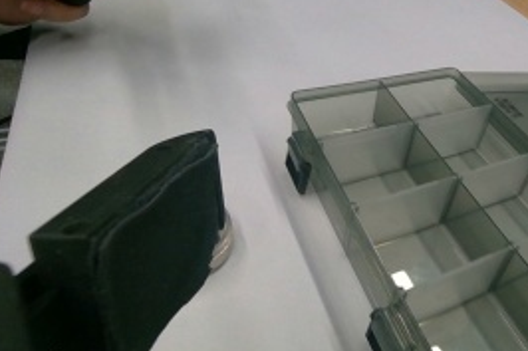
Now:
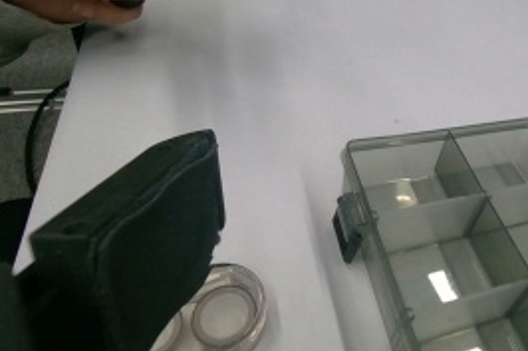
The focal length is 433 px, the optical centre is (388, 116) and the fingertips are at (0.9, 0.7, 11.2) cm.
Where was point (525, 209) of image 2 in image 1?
[453, 141]
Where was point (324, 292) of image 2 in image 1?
[284, 221]
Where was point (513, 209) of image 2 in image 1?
[442, 139]
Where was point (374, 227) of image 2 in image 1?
[321, 154]
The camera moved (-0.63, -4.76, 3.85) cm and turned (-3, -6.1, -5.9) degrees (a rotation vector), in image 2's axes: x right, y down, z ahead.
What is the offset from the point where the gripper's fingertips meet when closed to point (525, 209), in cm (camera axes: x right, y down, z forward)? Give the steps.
In image 1: (453, 141)
Lens distortion: small
With the camera's turn undone = (453, 141) rotated by (3, 6.1, 5.9) degrees = (499, 128)
Parallax in y = 128 − 209 = -81 px
Pixels from centre = 128 − 116 = 12 px
Depth = (focal length × move down − pixels from centre × move ahead) / parallax = (433 × (-4.76) − 12 × 3.85) / (-81) = (-2061.08 − 46.2) / (-81) = -2107.28 / (-81) = 26.0 cm
Right of the camera = (x − centre x) × depth / focal length = (525 − 388) × 26.0 / 433 = 8.2 cm
Down from the camera = (y − centre y) × depth / focal length = (209 − 116) × 26.0 / 433 = 5.6 cm
From the fingertips = (right, down, depth) − fingertips = (8.2, 5.6, 26.0) − (0.9, 0.7, 11.2) = (7.3, 4.9, 14.8) cm
If I closed now, would that point be between the fingertips? no
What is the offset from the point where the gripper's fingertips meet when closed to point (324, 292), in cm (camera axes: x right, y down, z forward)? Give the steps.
In image 1: (284, 221)
Lens distortion: small
With the camera's turn undone = (284, 221) rotated by (3, 6.1, 5.9) degrees = (324, 187)
Parallax in y = 187 − 292 = -105 px
Pixels from centre = 187 − 116 = 71 px
Depth = (focal length × move down − pixels from centre × move ahead) / parallax = (433 × (-4.76) − 71 × 3.85) / (-105) = (-2061.08 − 273.35) / (-105) = -2334.43 / (-105) = 22.2 cm
Right of the camera = (x − centre x) × depth / focal length = (324 − 388) × 22.2 / 433 = -3.3 cm
Down from the camera = (y − centre y) × depth / focal length = (292 − 116) × 22.2 / 433 = 9.0 cm
From the fingertips = (right, down, depth) − fingertips = (-3.3, 9.0, 22.2) − (0.9, 0.7, 11.2) = (-4.2, 8.3, 11.0) cm
If I closed now, would that point be between the fingertips? no
